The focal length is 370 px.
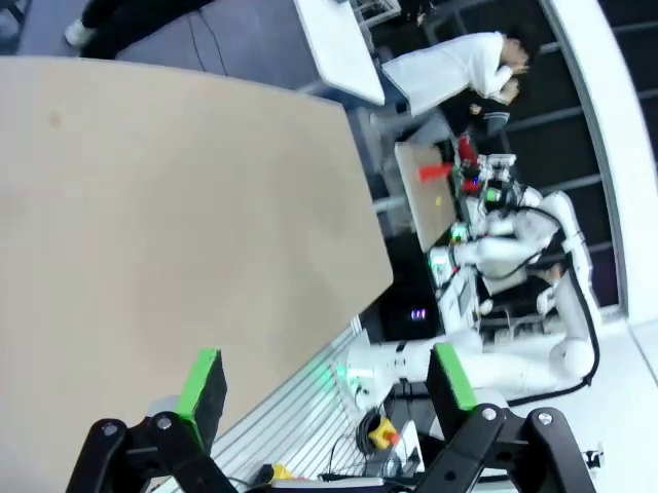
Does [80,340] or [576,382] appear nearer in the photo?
[80,340]

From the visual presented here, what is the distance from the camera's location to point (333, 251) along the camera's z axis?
907 millimetres

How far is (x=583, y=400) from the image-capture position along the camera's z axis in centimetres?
263.2

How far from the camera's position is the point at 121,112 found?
0.462 metres

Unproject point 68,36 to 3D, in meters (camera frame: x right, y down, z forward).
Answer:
(-1.062, -0.887, 1.064)

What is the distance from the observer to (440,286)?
216.4 centimetres

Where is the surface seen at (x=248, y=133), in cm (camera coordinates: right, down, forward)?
(-16.0, -24.1, 71.1)

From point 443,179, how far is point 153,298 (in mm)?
2442

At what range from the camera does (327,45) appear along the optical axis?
1166 millimetres

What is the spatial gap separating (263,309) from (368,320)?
231.1cm

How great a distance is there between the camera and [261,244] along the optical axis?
68.3 centimetres

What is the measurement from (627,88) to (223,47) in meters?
4.047

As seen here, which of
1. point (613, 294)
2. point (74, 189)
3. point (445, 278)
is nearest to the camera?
point (74, 189)

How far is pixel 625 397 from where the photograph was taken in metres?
2.341

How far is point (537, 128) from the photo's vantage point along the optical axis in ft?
11.802

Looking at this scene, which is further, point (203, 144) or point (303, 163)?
point (303, 163)

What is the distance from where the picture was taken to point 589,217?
11.523ft

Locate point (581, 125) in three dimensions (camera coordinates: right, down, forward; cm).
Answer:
(286.3, -143.6, 334.1)

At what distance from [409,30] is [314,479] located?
476.2cm

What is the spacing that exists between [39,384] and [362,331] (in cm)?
103.2

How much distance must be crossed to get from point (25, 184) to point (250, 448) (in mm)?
656

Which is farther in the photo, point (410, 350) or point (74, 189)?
point (410, 350)

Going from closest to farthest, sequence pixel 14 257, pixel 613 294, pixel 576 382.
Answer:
pixel 14 257 → pixel 576 382 → pixel 613 294
